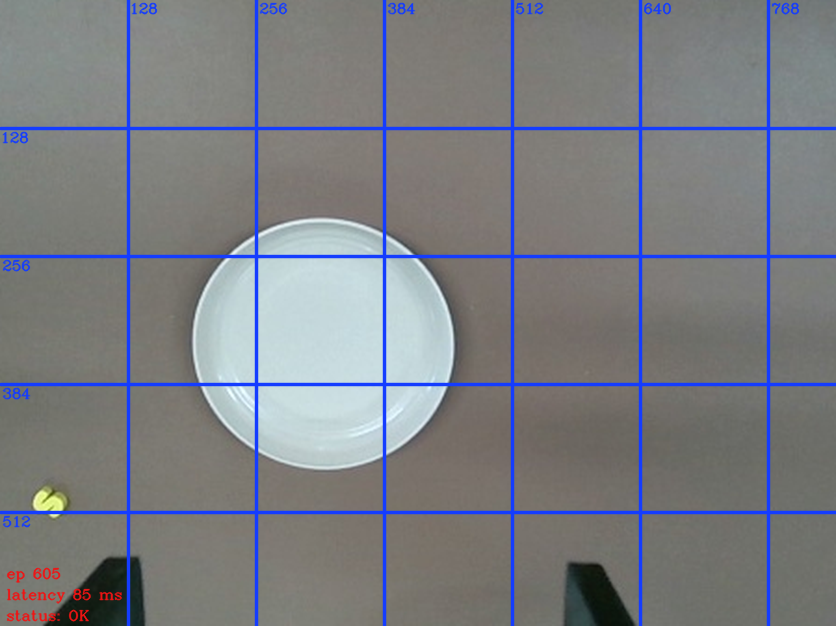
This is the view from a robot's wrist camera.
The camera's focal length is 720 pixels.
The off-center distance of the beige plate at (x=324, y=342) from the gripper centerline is 5.1 centimetres to the left.
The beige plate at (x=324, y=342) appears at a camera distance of 56.9 centimetres.
